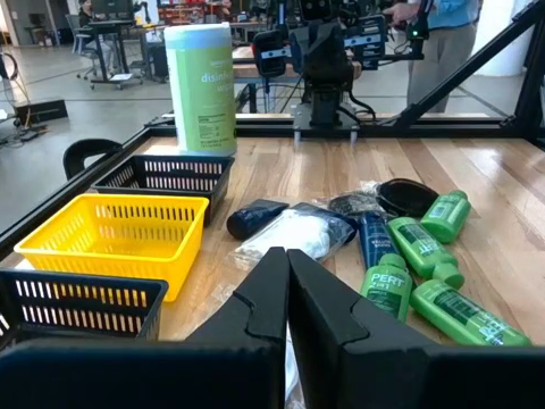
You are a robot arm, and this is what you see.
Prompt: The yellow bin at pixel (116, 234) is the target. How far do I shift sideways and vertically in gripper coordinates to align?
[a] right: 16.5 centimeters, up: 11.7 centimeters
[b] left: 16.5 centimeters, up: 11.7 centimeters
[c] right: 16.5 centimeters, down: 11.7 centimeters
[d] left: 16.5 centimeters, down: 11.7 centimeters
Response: [d]

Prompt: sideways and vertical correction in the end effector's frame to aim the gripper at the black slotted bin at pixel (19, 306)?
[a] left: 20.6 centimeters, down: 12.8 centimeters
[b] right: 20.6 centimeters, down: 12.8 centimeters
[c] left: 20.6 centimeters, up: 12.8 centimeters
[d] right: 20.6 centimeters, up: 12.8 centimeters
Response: [a]

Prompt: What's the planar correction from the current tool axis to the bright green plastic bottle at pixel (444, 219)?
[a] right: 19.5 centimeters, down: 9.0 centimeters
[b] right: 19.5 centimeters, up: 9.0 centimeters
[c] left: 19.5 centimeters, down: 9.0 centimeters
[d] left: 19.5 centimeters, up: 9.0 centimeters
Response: [a]

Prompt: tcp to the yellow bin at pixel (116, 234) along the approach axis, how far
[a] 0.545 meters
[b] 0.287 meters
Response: [b]

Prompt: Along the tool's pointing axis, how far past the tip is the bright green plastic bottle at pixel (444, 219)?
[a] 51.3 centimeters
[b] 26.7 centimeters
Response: [b]

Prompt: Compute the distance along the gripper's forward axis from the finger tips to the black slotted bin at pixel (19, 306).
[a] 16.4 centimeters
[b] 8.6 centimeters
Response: [a]

